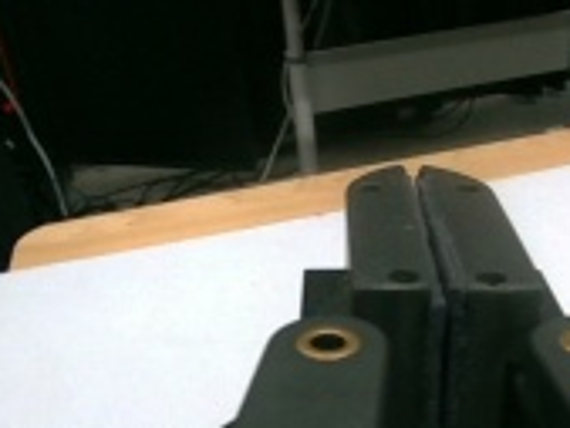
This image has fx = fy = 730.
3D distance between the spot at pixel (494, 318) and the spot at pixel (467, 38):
6 ft
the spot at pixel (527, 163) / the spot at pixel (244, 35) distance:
5 ft
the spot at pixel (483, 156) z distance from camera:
2 ft
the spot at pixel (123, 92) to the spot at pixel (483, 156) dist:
5 ft
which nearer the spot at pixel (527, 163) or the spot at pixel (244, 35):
The spot at pixel (527, 163)
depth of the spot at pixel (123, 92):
7 ft
